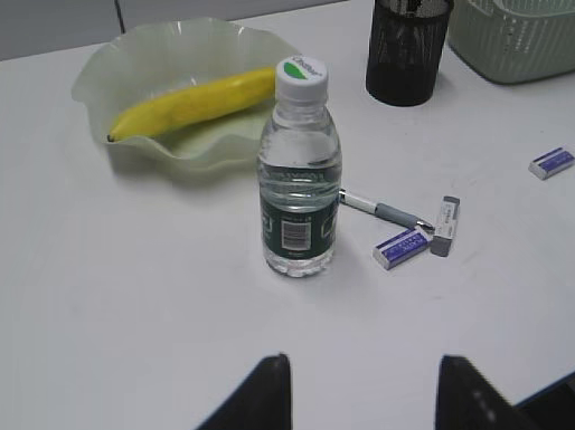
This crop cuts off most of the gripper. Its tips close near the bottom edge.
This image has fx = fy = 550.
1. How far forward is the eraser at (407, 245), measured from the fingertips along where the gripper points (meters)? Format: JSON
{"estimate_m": 0.330}
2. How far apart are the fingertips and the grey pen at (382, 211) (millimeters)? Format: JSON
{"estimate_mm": 372}
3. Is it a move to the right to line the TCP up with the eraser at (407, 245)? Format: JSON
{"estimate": true}
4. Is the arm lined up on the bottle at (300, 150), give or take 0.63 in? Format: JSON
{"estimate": false}
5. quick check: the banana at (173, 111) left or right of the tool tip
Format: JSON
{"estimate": "left"}
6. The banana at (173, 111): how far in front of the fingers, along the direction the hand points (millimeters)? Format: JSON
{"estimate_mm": 412}
